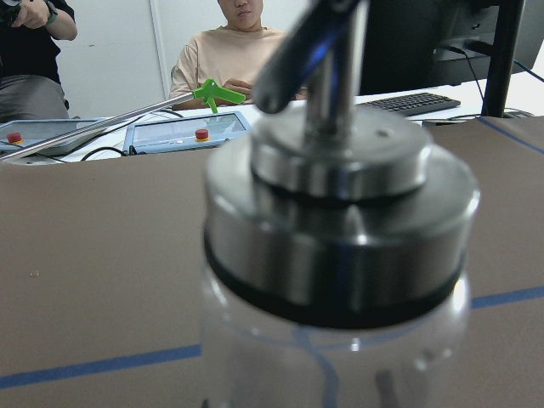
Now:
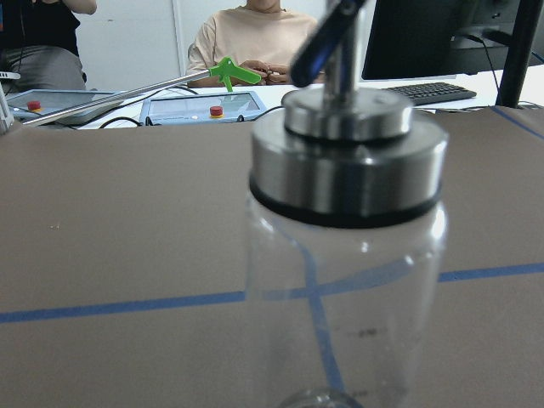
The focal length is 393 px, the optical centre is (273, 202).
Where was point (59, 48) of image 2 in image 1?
[40, 76]
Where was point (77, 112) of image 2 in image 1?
[59, 142]
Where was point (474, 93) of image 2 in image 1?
[458, 102]
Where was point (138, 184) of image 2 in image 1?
[122, 220]
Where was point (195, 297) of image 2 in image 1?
[186, 347]
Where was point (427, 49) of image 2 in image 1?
[410, 63]
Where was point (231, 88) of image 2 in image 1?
[216, 109]
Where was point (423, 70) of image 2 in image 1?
[408, 83]
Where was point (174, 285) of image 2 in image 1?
[163, 335]
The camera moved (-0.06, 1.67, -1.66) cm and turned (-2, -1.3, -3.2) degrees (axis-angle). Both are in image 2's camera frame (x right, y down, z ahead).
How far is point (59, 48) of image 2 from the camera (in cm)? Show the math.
In image 1: (40, 76)
Lens distortion: small
Corrected for the turn = (40, 76) rotated by (2, 1.3, 3.2) degrees = (57, 50)
Parallax in x = 57 - 59 = -2 px, too small to triangulate
Depth by eye ≈ 141.9 cm
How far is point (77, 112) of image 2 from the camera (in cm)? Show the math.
In image 1: (59, 142)
Lens distortion: small
Corrected for the turn = (59, 142) rotated by (2, 1.3, 3.2) degrees = (73, 117)
Parallax in y = 117 - 112 = 5 px, too small to triangulate
Depth by eye ≈ 90.0 cm
